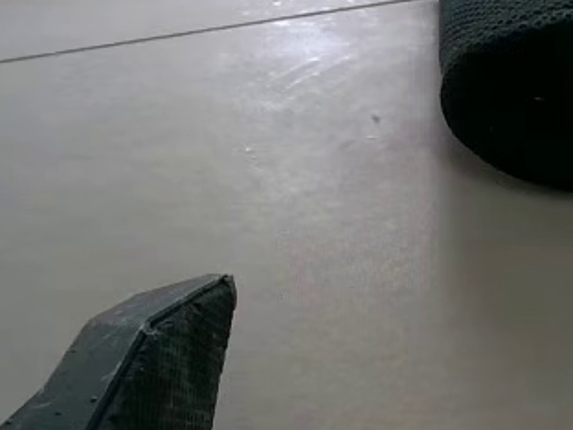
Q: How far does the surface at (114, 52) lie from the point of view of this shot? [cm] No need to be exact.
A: around 28 centimetres
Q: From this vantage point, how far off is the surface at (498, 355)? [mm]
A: around 171 millimetres
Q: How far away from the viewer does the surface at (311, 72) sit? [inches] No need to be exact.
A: around 11 inches
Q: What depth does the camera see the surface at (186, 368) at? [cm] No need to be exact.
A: around 8 centimetres
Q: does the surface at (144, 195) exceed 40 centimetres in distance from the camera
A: no
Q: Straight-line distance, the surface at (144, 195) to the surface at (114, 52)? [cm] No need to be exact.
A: around 8 centimetres
